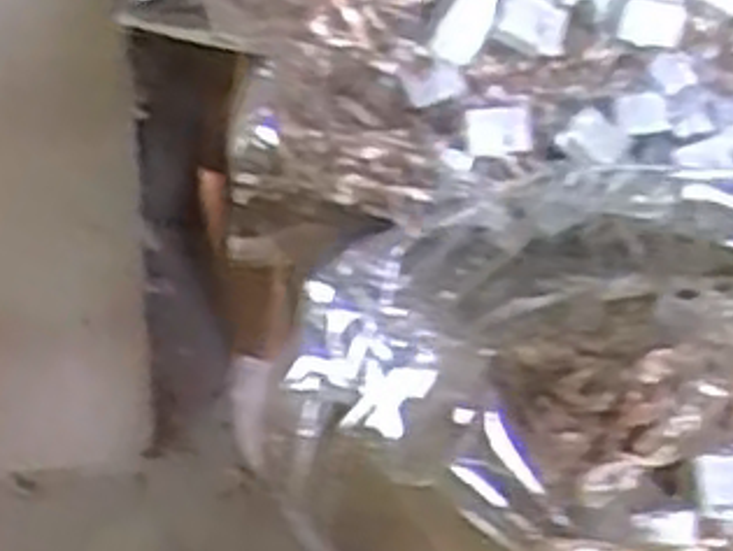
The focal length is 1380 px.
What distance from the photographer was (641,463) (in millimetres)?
418

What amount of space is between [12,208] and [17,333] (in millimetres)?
128

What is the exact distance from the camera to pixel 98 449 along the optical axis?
1321 mm

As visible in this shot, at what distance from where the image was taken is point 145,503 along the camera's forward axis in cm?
133.6

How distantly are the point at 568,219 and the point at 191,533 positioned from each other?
0.84 meters

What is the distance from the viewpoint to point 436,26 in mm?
480

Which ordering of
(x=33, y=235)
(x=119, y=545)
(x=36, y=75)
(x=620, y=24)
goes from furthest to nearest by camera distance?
(x=119, y=545)
(x=33, y=235)
(x=36, y=75)
(x=620, y=24)

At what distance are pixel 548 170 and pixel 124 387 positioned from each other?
82.7 centimetres

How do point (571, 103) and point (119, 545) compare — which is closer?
point (571, 103)

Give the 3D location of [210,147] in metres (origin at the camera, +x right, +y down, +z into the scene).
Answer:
(-0.161, -0.133, 1.429)

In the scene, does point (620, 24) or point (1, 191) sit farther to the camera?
point (1, 191)

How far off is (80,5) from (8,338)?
344mm

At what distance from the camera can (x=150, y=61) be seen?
131.4 cm

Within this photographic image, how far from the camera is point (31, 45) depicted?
1040 mm

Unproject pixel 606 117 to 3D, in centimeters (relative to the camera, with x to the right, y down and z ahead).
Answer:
(9.3, -6.1, 53.0)

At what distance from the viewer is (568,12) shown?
0.48m

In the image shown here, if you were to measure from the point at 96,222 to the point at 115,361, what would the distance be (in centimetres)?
15.7

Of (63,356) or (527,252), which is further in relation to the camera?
(63,356)

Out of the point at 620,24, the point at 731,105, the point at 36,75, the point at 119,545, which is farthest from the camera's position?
the point at 119,545

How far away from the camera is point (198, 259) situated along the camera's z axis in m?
1.51

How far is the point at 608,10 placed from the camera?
19.00 inches

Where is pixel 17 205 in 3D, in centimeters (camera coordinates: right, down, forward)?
(-29.1, -5.8, 115.7)
